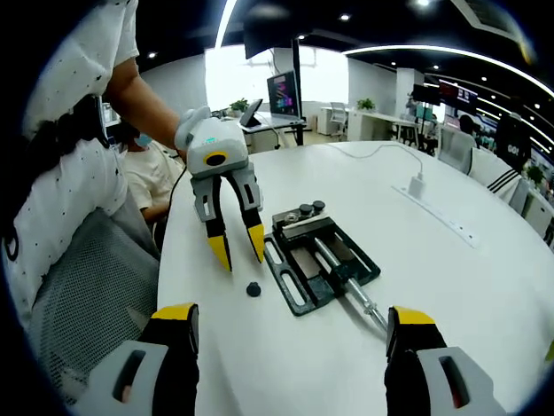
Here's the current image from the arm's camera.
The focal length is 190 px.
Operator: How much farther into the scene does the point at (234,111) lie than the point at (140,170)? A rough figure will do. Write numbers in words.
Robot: Two hundred two centimetres.
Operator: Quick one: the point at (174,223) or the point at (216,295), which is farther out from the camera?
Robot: The point at (174,223).
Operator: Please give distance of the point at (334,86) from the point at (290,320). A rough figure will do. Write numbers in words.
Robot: Five hundred twenty-two centimetres.
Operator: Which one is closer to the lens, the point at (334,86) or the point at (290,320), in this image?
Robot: The point at (290,320).
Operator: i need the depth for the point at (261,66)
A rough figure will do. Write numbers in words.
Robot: Three hundred forty-two centimetres.
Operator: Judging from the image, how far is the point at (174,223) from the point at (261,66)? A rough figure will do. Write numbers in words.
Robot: Four hundred forty-seven centimetres.
